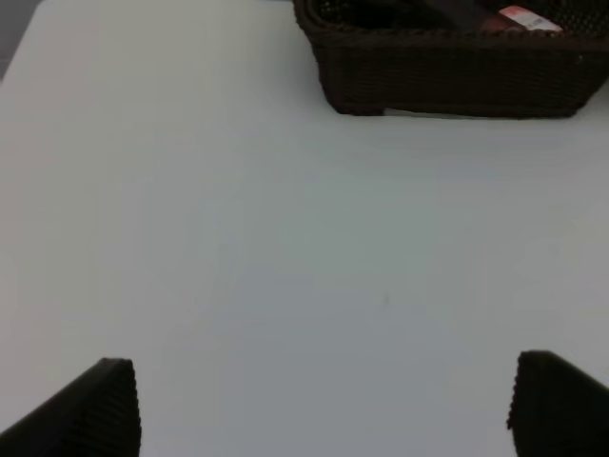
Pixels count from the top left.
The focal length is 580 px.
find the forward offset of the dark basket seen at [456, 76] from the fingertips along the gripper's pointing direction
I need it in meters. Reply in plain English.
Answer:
0.386 m along the approach axis.
